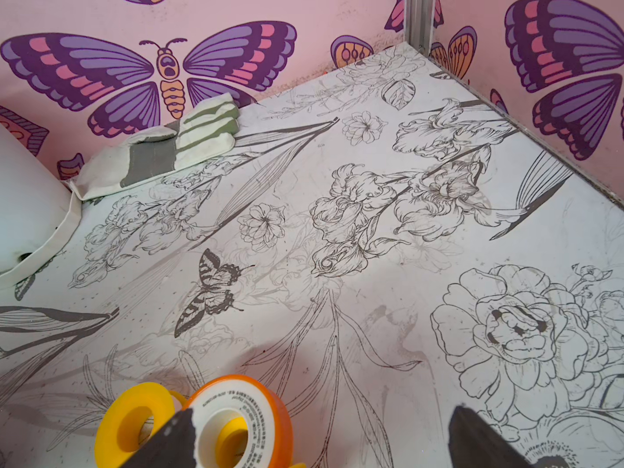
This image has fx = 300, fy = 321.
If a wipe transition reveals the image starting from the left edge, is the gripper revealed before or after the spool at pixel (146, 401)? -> after
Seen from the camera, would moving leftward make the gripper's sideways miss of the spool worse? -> no
